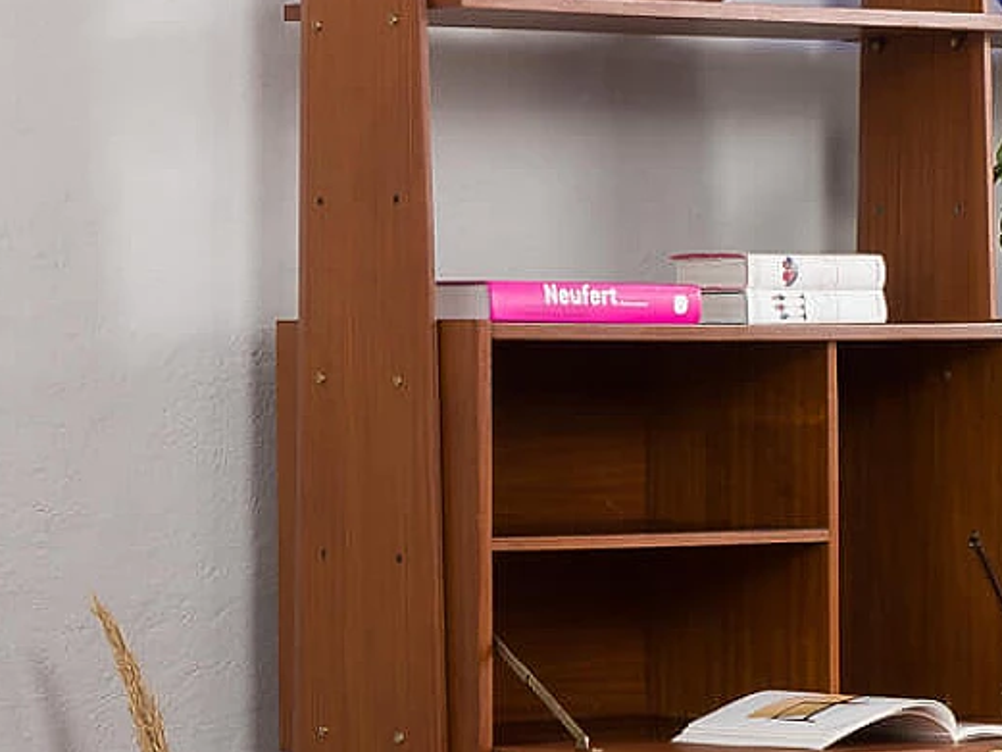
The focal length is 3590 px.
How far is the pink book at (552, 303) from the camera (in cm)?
459.0
